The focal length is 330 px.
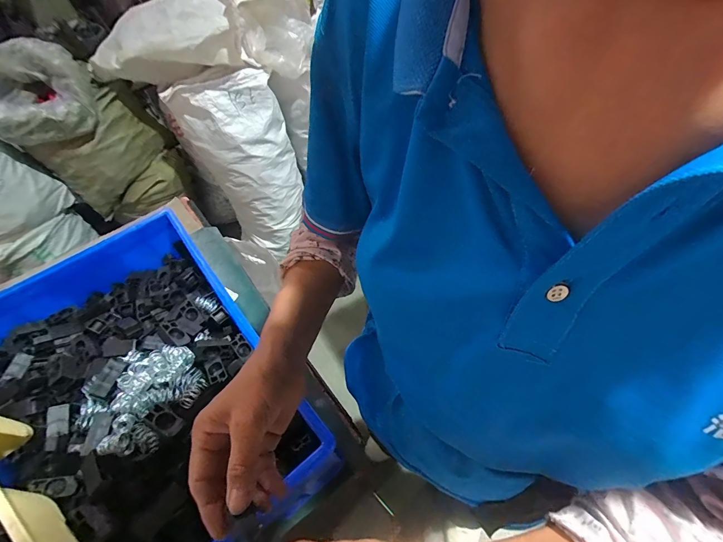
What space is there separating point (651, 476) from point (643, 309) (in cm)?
10.9

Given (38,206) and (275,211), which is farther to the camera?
(275,211)

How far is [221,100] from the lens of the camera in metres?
1.24

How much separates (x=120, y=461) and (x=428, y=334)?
0.34m

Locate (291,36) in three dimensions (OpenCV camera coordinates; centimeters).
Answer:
(-23.7, -79.7, 113.3)

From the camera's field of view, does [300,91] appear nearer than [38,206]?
No

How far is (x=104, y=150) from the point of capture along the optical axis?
1408 millimetres

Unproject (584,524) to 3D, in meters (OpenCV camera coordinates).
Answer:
(0.151, 0.172, 0.226)

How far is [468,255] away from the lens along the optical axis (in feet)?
0.60

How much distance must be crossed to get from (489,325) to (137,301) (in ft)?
1.73

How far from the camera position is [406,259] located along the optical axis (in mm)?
211

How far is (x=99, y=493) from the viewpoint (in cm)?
31.1

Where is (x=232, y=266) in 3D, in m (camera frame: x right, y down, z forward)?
(-0.274, -0.010, 0.709)

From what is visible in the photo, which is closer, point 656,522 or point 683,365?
point 683,365

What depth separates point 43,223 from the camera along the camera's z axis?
3.948ft

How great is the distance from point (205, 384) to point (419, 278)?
302 mm

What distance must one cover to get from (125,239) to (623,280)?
2.121 ft

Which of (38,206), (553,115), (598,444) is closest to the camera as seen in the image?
(553,115)

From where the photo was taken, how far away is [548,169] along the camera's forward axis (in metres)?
0.14

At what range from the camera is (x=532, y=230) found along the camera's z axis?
0.503 feet

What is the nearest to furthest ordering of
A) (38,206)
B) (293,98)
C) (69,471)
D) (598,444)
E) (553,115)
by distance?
(553,115) → (598,444) → (69,471) → (38,206) → (293,98)

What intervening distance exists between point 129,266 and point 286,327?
1.432ft

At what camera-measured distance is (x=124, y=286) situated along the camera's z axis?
0.54 m
